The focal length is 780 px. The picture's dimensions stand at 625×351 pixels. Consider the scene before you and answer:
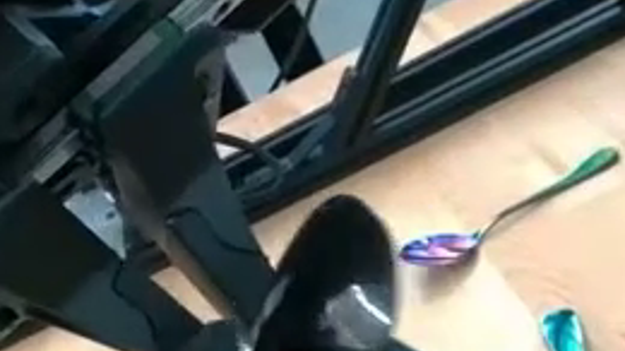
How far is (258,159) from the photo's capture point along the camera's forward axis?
1.876ft

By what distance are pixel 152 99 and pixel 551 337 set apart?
279 millimetres

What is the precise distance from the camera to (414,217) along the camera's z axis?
1.586 ft

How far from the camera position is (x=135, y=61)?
0.149 m

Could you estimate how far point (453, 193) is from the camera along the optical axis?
486 millimetres

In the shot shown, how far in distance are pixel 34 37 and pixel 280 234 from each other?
0.391 metres

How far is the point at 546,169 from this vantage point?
0.472 metres

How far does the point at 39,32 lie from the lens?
14.0 cm

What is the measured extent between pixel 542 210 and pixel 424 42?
22.8 cm

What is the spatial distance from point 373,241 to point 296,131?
48.6 cm

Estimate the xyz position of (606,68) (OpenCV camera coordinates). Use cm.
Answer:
(18.4, -6.8, 52.8)

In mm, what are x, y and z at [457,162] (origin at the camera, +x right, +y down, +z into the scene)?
(90, -8, 511)

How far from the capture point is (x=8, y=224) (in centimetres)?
13.2

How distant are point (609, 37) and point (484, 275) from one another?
0.708ft

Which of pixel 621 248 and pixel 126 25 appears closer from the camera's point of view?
pixel 126 25

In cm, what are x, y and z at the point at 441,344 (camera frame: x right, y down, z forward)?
(6.2, 8.4, 39.5)

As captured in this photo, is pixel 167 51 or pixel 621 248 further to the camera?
pixel 621 248

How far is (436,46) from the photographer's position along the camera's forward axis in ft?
2.030

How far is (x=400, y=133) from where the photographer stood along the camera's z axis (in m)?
0.543

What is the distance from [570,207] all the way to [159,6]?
1.090ft
